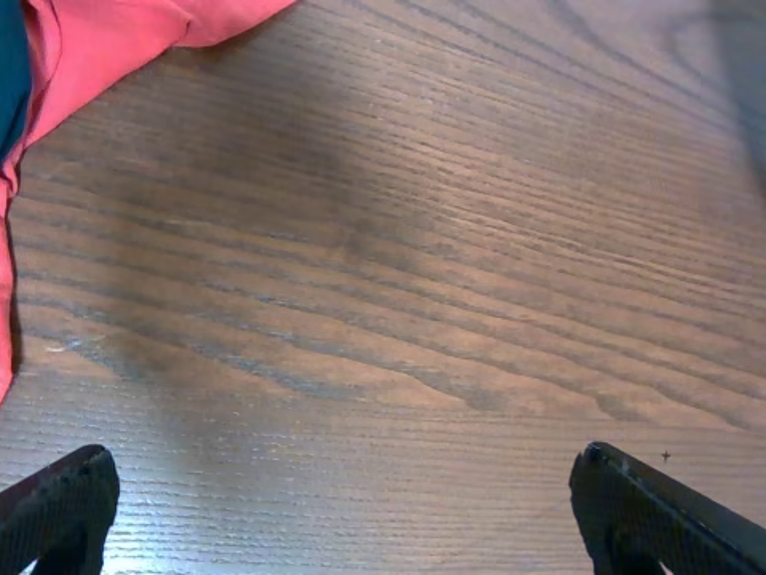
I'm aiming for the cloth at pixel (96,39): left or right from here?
Left.
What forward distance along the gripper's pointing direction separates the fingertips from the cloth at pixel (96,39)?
164 mm.
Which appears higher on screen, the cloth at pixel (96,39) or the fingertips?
The cloth at pixel (96,39).
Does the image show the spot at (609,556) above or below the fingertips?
Below.
